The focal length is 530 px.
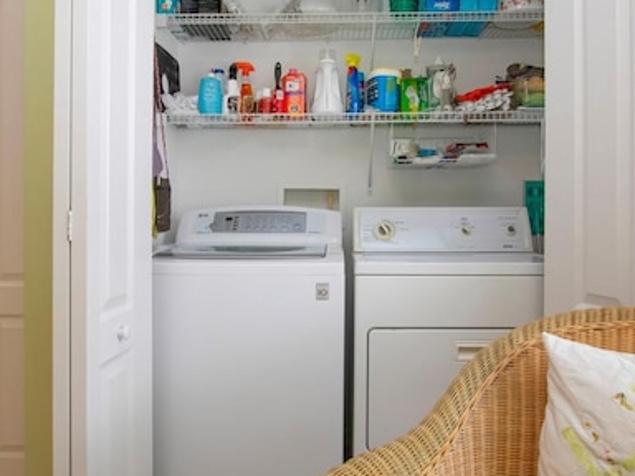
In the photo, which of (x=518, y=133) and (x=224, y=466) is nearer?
(x=224, y=466)

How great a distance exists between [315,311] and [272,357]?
0.65 ft

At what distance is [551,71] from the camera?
1590mm

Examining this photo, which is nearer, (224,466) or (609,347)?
(609,347)

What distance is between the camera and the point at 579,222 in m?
1.46

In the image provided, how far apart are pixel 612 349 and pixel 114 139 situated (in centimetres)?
124

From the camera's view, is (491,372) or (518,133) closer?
(491,372)

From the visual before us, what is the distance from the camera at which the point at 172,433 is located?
1.72 meters

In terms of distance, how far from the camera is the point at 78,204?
3.75 ft

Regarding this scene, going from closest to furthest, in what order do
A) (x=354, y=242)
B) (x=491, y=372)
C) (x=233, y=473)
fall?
(x=491, y=372) < (x=233, y=473) < (x=354, y=242)

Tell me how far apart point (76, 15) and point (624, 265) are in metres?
1.38

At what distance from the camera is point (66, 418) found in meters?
1.15

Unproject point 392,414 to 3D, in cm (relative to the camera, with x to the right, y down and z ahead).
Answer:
(24, 57, 175)

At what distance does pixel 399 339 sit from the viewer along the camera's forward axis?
174 centimetres

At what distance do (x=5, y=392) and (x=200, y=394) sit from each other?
0.84m

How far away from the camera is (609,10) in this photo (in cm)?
130

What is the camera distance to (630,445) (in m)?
0.91

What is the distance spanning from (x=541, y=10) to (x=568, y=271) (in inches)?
40.6

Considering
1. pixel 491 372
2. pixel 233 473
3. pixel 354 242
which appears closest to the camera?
pixel 491 372

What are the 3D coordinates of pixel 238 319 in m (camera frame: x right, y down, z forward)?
(-0.25, 0.26, 1.70)

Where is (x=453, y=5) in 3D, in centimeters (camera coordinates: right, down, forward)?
(53, -90, 202)

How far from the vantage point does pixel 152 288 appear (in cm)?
172

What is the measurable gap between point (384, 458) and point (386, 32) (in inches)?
69.9
